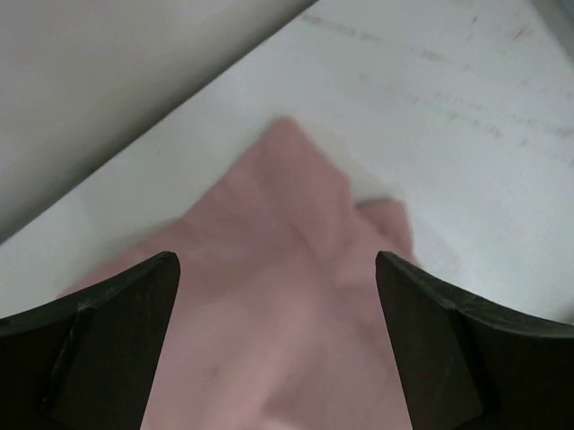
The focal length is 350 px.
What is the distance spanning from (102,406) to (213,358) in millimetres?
176

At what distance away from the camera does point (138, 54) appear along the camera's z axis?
19.5 centimetres

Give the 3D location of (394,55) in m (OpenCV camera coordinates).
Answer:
(0.073, -0.115, 0.243)

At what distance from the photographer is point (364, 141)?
0.808 ft

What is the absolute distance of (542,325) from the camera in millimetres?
69

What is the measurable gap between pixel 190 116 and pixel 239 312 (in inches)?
5.68

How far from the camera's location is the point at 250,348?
0.839 feet

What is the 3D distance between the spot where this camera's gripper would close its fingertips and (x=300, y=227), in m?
0.100

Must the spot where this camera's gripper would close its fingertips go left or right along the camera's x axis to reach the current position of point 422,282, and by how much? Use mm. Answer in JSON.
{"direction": "right", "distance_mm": 45}

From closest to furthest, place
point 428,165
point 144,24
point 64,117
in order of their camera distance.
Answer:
point 144,24 < point 64,117 < point 428,165

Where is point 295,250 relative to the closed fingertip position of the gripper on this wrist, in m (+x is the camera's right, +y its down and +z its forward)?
(0.010, 0.005, 0.099)

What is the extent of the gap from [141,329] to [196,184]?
0.505ft

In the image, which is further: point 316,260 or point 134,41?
point 316,260

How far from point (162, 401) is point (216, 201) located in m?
0.153

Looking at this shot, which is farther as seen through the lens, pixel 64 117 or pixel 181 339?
pixel 181 339

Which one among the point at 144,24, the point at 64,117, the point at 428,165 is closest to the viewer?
the point at 144,24

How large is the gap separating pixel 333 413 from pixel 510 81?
0.269 metres

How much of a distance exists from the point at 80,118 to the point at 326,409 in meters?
0.259

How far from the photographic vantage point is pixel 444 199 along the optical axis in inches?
9.74

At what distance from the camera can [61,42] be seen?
0.157 m

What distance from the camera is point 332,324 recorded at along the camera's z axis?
252 mm

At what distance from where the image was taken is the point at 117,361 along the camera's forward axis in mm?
96

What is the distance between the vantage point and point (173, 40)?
0.203 metres

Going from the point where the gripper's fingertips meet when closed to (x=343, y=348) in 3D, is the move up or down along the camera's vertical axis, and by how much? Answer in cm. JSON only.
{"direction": "down", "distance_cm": 7.7}

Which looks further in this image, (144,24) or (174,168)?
(174,168)

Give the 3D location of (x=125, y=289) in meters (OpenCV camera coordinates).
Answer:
(-0.047, 0.020, 0.100)

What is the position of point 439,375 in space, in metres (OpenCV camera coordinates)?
(0.038, 0.039, 0.087)
